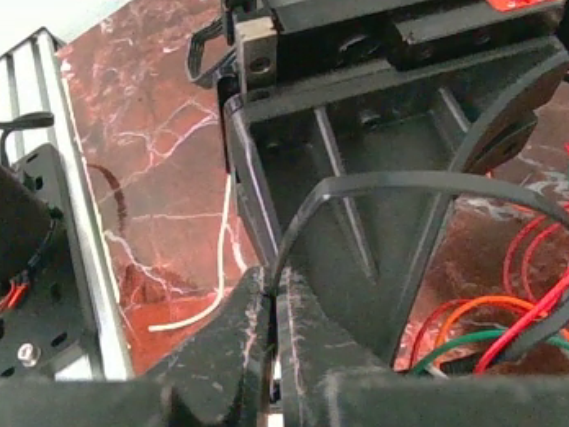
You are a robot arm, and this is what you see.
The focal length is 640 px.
**Depth to the spot at x=236, y=0, please.
(1) 50.0 cm
(2) 21.0 cm
(3) 32.4 cm**
2

**Depth to the spot at x=12, y=329, please.
(1) 35.8 cm
(2) 20.3 cm**
1

**Depth to the spot at x=556, y=162, please.
(1) 58.0 cm
(2) 28.5 cm
(3) 118.1 cm**
2

**Depth to the spot at x=494, y=85, please.
(1) 8.7 cm
(2) 39.1 cm
(3) 18.5 cm
(4) 82.9 cm**
3

**Depth to the spot at x=7, y=210, please.
(1) 36.0 cm
(2) 17.5 cm
(3) 8.5 cm
(4) 4.1 cm**
1

**Depth to the spot at x=146, y=161, please.
(1) 42.0 cm
(2) 9.2 cm
(3) 19.7 cm**
1

**Less than 40 cm between the lens and the spot at x=265, y=244?
(1) Yes
(2) No**
1

**Based on this photo, what's the distance between the spot at x=494, y=85 and the spot at x=236, y=0?
(1) 31.4 cm
(2) 16.6 cm
(3) 8.7 cm**
3

